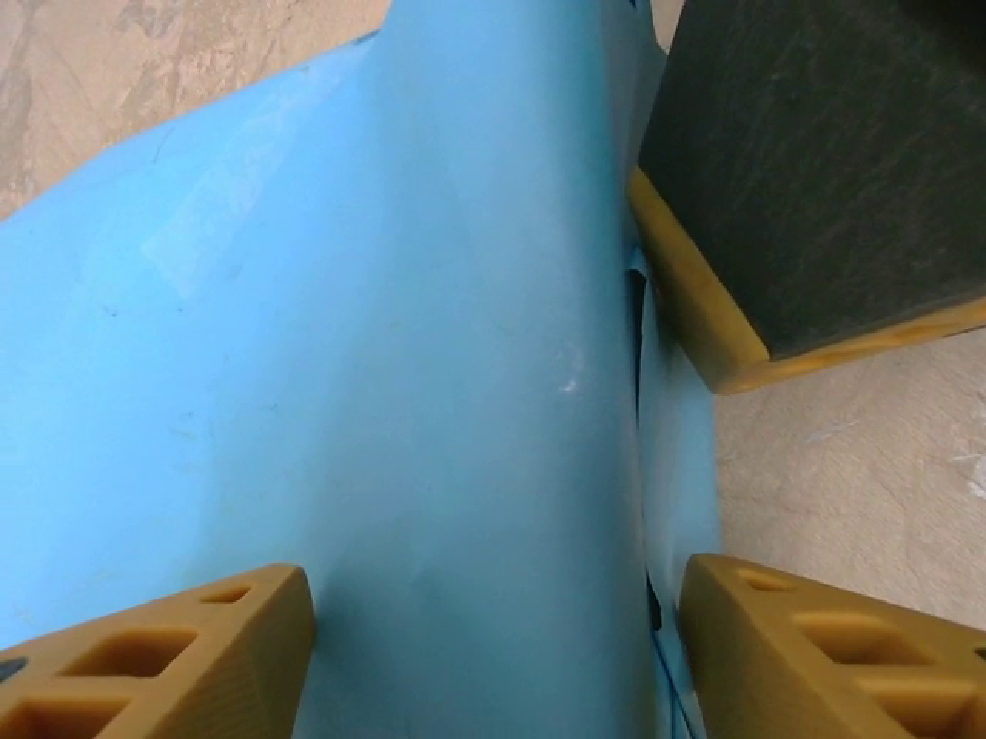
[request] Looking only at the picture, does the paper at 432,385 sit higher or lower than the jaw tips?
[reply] Higher
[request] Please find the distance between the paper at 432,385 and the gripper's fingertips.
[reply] About 1.3 inches
